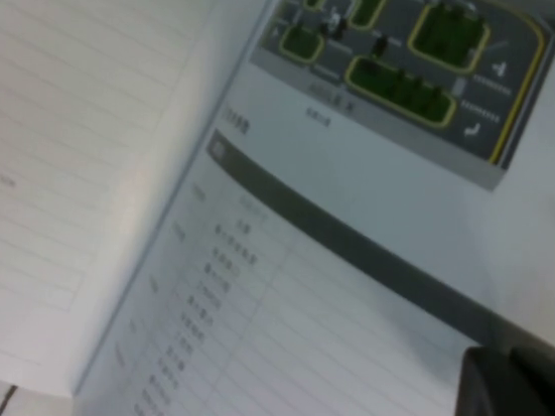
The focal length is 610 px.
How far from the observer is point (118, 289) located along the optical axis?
0.209 m

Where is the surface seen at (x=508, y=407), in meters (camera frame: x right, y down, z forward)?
(0.035, 0.030, 0.092)

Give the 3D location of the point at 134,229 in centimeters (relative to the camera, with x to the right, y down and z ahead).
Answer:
(-4.8, 0.7, 20.5)

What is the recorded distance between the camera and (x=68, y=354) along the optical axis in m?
0.211

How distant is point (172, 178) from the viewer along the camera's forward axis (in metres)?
0.202

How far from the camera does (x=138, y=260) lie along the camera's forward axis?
20.6 centimetres

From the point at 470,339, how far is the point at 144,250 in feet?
0.367

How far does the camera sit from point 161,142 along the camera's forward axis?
0.200 metres

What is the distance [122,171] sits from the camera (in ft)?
0.663

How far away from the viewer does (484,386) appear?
3.94 inches

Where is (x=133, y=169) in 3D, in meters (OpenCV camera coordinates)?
(-0.048, -0.013, 0.202)

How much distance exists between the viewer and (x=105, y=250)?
206mm

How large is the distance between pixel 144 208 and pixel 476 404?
132 millimetres

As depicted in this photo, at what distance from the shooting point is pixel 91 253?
206 millimetres
